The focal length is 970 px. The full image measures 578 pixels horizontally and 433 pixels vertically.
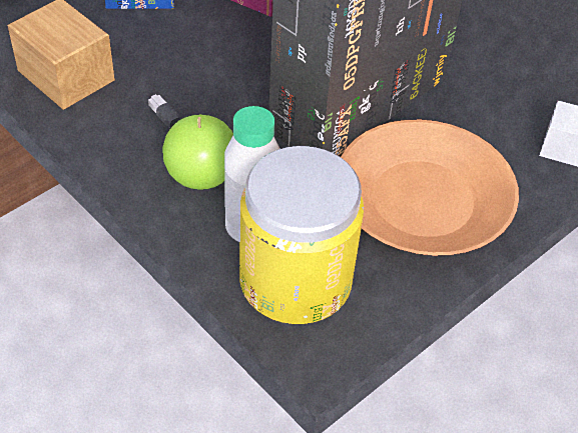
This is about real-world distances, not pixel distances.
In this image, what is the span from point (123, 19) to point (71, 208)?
0.81 metres

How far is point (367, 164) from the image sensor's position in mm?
829

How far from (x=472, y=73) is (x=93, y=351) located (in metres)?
0.85

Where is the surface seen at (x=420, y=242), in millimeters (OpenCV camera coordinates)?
(105, 21, 777)

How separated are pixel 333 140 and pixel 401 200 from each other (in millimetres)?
77

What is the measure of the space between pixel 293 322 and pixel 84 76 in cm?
31.1

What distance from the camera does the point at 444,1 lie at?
825mm

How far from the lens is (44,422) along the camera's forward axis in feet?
4.74

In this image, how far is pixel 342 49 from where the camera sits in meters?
0.75

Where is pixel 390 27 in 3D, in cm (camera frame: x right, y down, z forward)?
(8.1, -15.1, 78.2)

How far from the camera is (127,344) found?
154.1cm

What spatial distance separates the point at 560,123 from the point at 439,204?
5.04 inches

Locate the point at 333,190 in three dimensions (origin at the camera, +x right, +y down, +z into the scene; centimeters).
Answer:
(3.0, -1.8, 67.1)

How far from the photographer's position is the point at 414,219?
2.627ft

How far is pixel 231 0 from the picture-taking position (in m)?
0.98

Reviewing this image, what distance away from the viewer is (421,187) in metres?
0.82

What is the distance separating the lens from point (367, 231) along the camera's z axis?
0.77m
